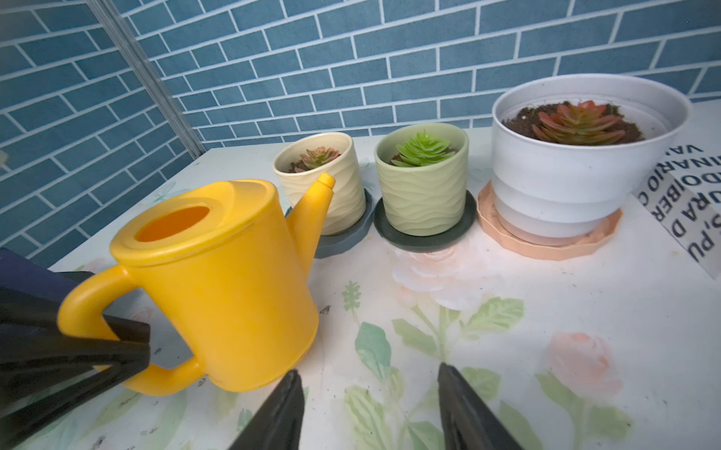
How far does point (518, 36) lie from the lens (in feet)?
1.357

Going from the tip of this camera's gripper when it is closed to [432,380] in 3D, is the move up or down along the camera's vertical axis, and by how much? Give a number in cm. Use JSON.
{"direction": "down", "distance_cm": 6.3}

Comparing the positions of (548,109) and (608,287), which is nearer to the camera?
(608,287)

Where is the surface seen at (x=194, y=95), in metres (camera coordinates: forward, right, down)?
(0.689, -0.462, -0.351)

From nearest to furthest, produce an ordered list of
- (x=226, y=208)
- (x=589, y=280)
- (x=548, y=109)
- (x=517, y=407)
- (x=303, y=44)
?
(x=226, y=208) → (x=517, y=407) → (x=589, y=280) → (x=548, y=109) → (x=303, y=44)

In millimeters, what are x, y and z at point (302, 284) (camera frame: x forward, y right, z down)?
(195, -47, 36)

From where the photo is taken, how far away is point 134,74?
0.629 metres

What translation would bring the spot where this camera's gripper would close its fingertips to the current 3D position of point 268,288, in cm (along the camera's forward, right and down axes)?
(6.7, -6.2, -1.7)

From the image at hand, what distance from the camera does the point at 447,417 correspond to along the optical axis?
0.278 ft

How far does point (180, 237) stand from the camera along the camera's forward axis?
133 mm

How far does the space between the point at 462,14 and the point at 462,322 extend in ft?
1.509

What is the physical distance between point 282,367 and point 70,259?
0.600m

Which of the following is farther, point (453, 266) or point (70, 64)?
point (70, 64)

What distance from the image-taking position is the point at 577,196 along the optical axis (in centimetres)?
20.4

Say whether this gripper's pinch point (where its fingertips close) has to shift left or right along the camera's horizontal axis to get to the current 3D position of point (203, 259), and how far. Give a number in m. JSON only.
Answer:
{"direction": "left", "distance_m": 0.086}

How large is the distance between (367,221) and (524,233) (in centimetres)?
18.3

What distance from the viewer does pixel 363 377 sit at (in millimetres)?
223

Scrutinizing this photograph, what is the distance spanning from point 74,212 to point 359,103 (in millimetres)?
679

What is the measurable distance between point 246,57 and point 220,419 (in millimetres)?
648

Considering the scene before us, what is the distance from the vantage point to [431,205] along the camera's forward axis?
0.280m

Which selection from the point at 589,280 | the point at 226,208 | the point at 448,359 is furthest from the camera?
the point at 589,280

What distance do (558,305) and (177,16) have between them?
2.770ft

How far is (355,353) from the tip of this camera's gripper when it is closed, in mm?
155

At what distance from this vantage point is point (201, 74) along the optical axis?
638 mm

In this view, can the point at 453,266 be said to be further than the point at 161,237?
Yes

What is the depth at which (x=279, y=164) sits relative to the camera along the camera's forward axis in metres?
0.335

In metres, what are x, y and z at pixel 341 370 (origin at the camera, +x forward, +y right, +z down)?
(0.231, -0.020, 0.117)
